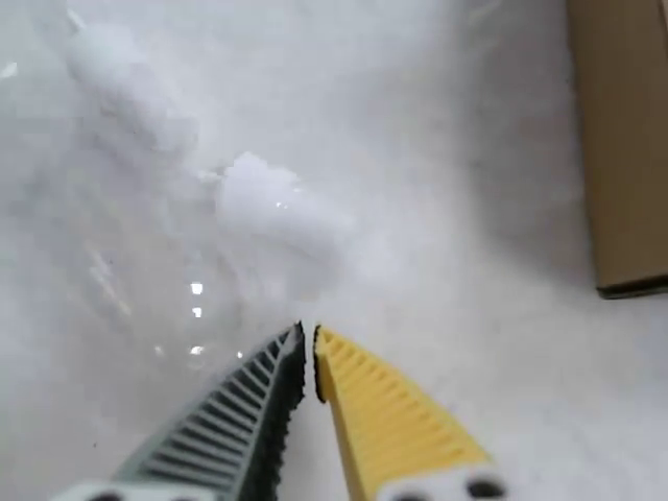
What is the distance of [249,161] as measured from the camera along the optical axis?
15.8 cm

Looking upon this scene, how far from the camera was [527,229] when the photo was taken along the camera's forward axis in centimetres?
14.5

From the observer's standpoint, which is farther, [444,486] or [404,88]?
[404,88]

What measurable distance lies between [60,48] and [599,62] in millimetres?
188

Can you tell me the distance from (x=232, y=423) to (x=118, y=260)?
9.5 centimetres

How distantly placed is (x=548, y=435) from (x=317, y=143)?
0.114 meters

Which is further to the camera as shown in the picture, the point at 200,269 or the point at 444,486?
the point at 200,269

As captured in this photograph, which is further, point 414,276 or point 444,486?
point 414,276

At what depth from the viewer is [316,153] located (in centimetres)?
15.8

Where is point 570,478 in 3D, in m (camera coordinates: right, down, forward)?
(0.066, 0.064, 0.132)

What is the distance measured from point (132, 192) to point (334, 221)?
2.93 inches

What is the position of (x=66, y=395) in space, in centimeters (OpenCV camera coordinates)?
(-9.2, 4.9, 16.1)

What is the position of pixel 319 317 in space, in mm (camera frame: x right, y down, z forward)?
(-5, 21, 150)

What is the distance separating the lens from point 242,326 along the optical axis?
0.504ft

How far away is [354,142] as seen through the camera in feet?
0.515

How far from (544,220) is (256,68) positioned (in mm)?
109

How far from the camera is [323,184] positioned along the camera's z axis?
156 mm

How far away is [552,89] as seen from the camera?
0.150 metres

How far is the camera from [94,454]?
0.511 ft

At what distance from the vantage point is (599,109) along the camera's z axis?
5.31 inches

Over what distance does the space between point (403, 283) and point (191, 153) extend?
8.6 centimetres
